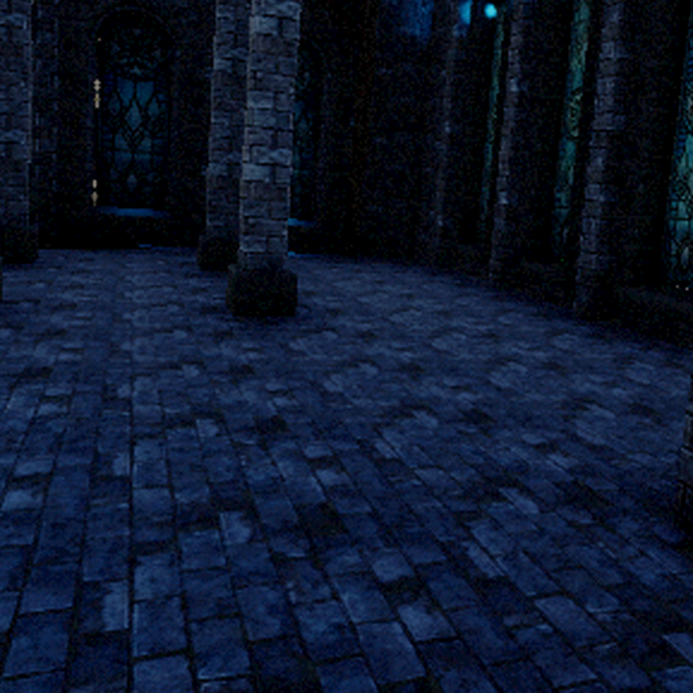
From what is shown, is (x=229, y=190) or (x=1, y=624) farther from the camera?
(x=229, y=190)

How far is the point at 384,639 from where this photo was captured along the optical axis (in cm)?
291

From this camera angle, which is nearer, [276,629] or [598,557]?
[276,629]

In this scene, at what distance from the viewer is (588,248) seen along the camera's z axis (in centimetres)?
1038

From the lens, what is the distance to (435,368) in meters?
7.14

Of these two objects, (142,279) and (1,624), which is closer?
(1,624)

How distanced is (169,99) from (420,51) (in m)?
5.43

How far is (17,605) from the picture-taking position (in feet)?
10.3

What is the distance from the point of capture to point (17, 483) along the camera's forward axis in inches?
168

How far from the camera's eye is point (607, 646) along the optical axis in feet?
9.34

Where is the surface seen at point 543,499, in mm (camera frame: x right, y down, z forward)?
(1110, 841, 4182)

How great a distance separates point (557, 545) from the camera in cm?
365

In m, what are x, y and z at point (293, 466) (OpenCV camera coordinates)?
(-0.26, 0.67, 4.59)

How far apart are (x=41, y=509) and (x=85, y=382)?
2297 mm

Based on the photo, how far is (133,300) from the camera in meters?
9.78

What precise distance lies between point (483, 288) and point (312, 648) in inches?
425

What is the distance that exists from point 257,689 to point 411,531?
1.30m

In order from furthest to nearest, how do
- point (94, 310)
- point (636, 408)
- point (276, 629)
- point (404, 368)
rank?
point (94, 310) > point (404, 368) > point (636, 408) > point (276, 629)

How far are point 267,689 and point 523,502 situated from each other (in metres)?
1.95

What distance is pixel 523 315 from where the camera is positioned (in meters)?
10.5

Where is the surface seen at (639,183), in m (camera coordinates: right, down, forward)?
(3.86, -2.15, 9.45)

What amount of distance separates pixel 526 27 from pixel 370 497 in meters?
10.7

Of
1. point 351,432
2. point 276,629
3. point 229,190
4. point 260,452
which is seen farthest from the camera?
point 229,190
